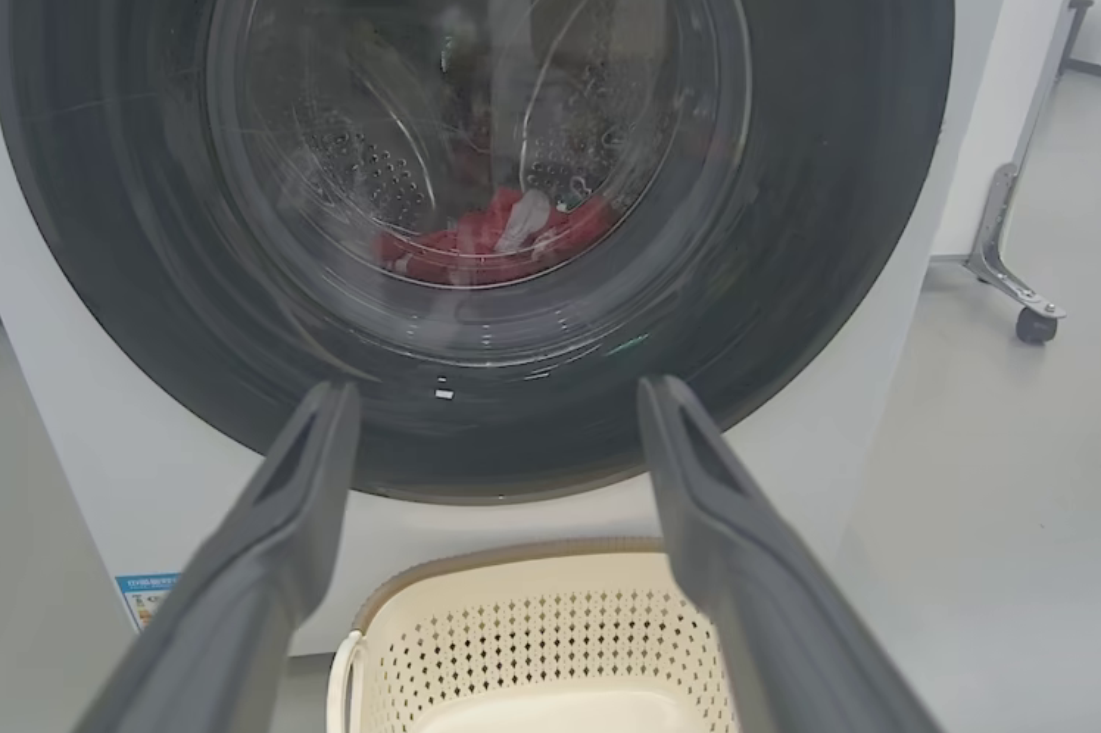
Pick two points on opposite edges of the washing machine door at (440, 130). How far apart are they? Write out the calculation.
True span: about 44.2 cm
Edge pixels: (3, 130), (938, 130)
Span in the image = 938 - 3 = 935 px
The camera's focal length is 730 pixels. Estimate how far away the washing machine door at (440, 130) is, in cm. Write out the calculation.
Depth = focal length * true span / span in the image = 730 * 44.2 / 935 = 34.5 cm
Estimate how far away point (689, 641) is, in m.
0.503
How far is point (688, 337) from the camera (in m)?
0.412
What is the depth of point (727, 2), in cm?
36.1
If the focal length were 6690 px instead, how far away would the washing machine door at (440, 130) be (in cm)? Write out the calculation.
Depth = focal length * true span / span in the image = 6690 * 44.2 / 935 = 316.3 cm
